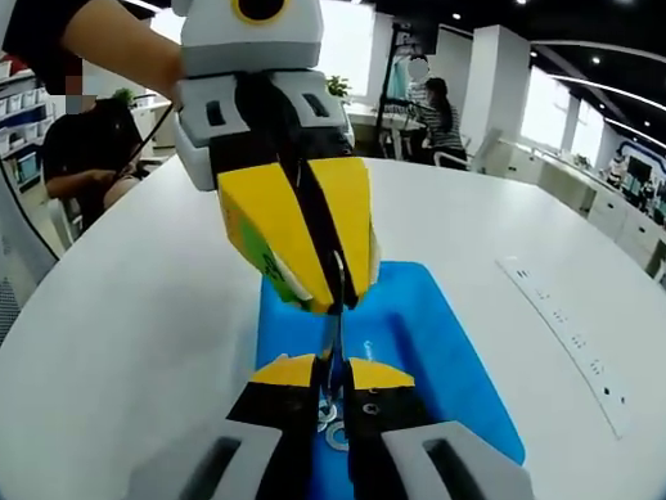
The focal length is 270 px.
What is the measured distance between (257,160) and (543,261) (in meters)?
0.43

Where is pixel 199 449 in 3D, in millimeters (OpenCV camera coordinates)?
(-32, 49, 47)

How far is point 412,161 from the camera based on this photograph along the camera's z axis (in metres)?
2.13

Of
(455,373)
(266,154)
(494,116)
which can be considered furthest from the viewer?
(494,116)

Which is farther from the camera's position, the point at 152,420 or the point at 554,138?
the point at 554,138

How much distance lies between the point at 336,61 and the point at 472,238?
13.753 feet

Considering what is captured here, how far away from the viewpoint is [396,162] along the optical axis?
2.210 feet

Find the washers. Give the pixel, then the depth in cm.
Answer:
(333, 427), 13.6 cm

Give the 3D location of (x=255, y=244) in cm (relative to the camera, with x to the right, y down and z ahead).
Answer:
(-2.2, -0.1, 7.6)

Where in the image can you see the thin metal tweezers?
[331, 338]

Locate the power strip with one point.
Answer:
[565,333]

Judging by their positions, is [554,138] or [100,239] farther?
[554,138]

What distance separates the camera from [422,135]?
2076 millimetres

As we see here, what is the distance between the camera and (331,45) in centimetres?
327.4

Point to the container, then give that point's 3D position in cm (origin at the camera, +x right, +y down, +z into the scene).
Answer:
[436, 347], at (7.0, 6.7, 16.7)

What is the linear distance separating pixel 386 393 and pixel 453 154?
2.15 m

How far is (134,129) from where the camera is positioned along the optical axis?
90.3 cm

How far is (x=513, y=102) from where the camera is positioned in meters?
2.97

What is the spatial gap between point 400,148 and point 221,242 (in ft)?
6.92

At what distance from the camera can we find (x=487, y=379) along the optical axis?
0.12 metres

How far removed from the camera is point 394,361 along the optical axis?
18.4 cm
